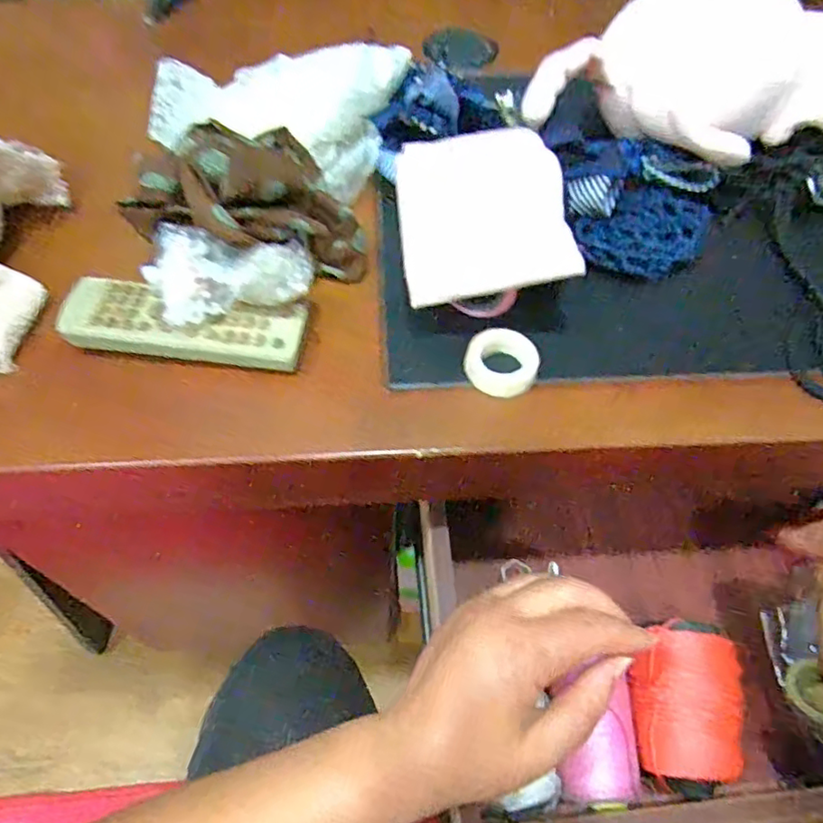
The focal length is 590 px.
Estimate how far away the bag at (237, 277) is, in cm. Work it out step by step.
Edges: (140, 269), (309, 294)
Actual size across the line of sight: about 8.7 cm
Size in the image = sqrt((309 - 140)^2 + (294 - 269)^2) = 171 px
Distance from the camera = focal length * actual size / size in the image = 590 * 8.7 / 171 = 30.0 cm
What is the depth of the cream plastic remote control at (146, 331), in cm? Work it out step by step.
Edges: (58, 311), (304, 340)
Actual size across the line of sight: about 12.8 cm
Size in the image = sqrt((304 - 58)^2 + (340 - 311)^2) = 248 px
Distance from the camera = focal length * actual size / size in the image = 590 * 12.8 / 248 = 30.5 cm
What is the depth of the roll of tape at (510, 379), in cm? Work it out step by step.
Edges: (462, 363), (540, 363)
Actual size across the line of sight: about 4.1 cm
Size in the image = 540 - 462 = 78 px
Distance from the camera = focal length * actual size / size in the image = 590 * 4.1 / 78 = 31.0 cm
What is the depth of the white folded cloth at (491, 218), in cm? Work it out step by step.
Edges: (398, 229), (563, 198)
Actual size across the line of sight: about 8.4 cm
Size in the image = sqrt((563 - 398)^2 + (229 - 198)^2) = 168 px
Distance from the camera = focal length * actual size / size in the image = 590 * 8.4 / 168 = 29.5 cm
